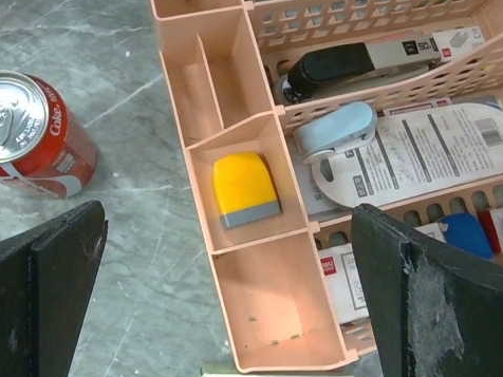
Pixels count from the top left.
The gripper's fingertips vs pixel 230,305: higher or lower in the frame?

higher

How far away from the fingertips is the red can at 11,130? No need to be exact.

148 millimetres

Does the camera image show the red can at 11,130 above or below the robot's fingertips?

above

